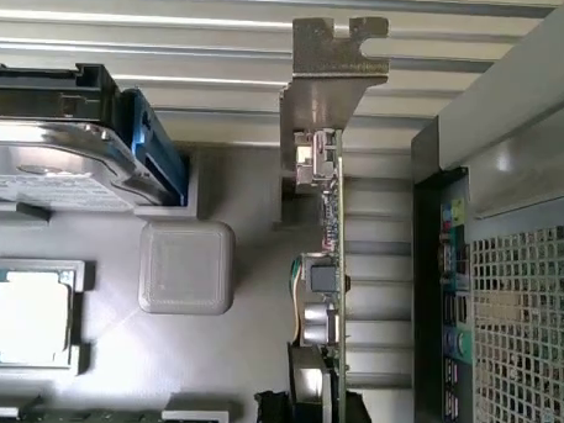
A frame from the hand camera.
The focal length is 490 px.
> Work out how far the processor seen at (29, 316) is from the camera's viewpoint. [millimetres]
263 mm
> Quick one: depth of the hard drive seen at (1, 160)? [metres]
0.168 m
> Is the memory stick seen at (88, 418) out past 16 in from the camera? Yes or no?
No
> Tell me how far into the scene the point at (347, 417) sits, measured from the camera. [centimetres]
12.3 cm
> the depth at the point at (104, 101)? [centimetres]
14.6 cm
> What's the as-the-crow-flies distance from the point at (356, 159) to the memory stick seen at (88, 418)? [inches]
8.5 in
